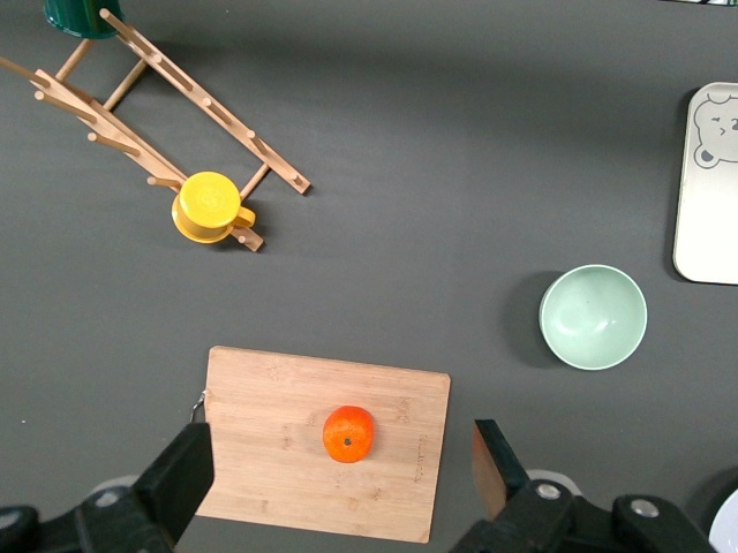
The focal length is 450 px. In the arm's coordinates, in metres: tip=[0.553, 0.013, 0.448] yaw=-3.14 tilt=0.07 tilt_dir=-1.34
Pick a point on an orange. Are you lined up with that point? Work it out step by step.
Orange: at (349, 425)
Where the gripper would land: (371, 320)
Gap right in the image ≈ -0.028 m
Gap up in the image ≈ -0.126 m
Image right, in the arm's axes = (cos(yaw), sin(yaw)) = (cos(-3.14), sin(-3.14)) = (-1.000, -0.002)
Image up, in the arm's axes = (-sin(yaw), cos(yaw)) = (0.002, -1.000)
Move = gap right × image right + gap up × image up = -0.028 × (-1.000, -0.002) + (-0.126) × (0.002, -1.000) = (0.028, 0.126) m
Goal = tip + move = (0.553, 0.013) + (0.028, 0.126) = (0.581, 0.139) m
Distance to move = √(0.028² + 0.126²) = 0.129 m
Lined up (within 0.02 m)? 0.129 ≥ 0.02, so no
